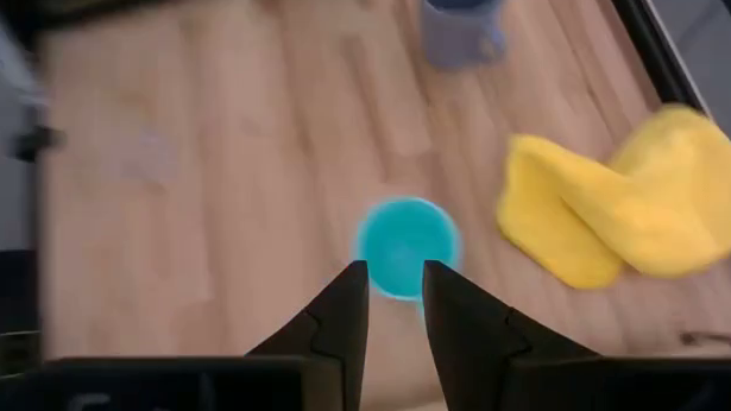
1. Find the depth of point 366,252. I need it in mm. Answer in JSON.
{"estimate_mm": 353}
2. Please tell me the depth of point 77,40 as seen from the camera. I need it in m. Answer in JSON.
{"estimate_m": 0.56}
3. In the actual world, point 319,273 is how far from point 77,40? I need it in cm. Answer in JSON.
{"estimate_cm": 50}
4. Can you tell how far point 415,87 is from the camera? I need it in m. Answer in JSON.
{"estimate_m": 0.48}
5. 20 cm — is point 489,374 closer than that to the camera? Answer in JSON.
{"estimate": true}
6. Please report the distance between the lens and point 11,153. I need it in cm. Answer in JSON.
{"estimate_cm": 51}
